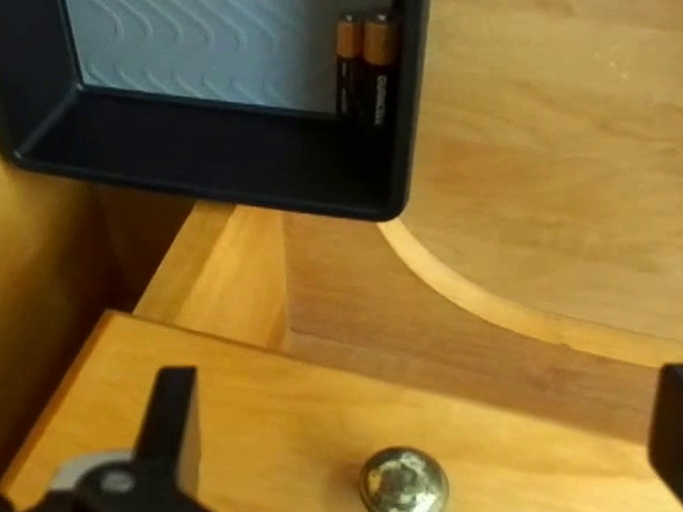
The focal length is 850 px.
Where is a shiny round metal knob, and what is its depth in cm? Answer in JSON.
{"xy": [403, 482], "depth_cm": 22.5}
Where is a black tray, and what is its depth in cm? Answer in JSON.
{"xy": [182, 146], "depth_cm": 35.2}
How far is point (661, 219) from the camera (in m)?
0.362
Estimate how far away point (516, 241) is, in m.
0.397
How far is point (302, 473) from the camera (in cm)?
24.5
